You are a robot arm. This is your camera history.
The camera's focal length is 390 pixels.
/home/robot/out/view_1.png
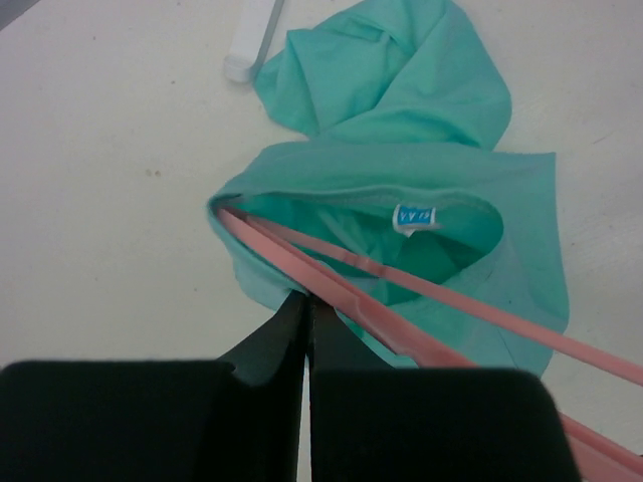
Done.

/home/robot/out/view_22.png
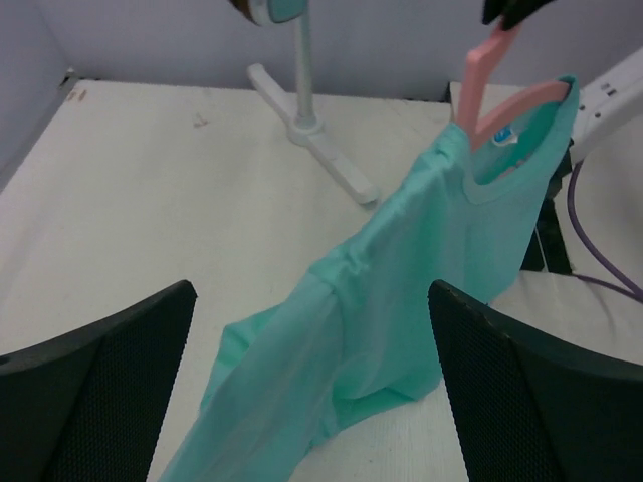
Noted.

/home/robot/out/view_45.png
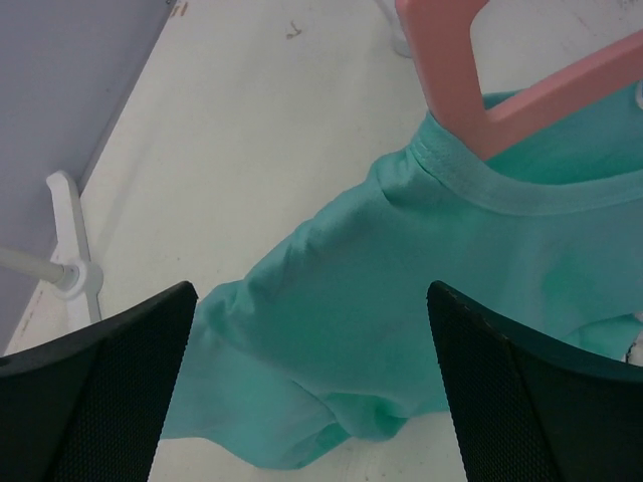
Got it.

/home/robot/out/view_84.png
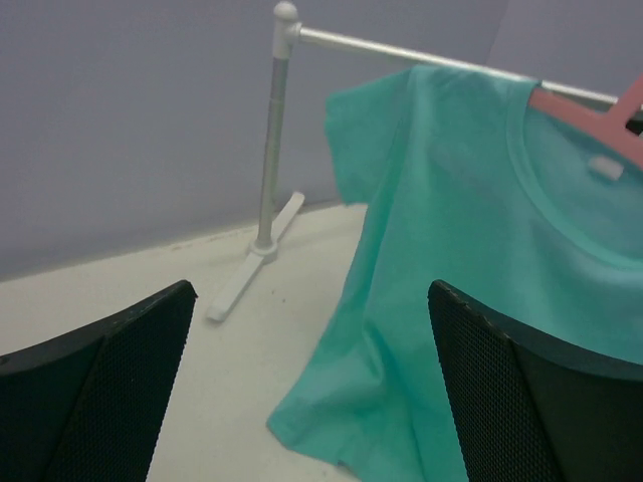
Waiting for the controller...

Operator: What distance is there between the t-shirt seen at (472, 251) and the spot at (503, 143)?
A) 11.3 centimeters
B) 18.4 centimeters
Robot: A
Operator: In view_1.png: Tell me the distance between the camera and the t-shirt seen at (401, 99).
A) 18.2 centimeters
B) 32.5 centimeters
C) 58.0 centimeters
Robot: B
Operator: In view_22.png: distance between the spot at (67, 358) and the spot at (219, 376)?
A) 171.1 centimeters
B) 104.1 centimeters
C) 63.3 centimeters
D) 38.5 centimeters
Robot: D
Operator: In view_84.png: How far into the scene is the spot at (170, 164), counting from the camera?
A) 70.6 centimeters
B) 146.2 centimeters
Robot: A
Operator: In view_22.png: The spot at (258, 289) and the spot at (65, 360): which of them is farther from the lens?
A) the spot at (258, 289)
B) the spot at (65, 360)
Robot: A
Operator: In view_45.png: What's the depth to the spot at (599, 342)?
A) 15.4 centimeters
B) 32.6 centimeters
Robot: B
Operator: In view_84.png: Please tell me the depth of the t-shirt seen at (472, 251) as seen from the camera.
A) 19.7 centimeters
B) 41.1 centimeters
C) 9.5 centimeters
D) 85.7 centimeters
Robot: B
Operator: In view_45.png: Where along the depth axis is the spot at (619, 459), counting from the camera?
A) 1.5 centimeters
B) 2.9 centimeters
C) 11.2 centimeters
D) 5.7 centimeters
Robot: D
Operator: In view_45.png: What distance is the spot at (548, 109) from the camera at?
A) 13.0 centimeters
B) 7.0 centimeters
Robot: A
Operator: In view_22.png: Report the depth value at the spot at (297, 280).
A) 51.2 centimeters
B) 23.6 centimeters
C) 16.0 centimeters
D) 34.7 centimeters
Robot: A
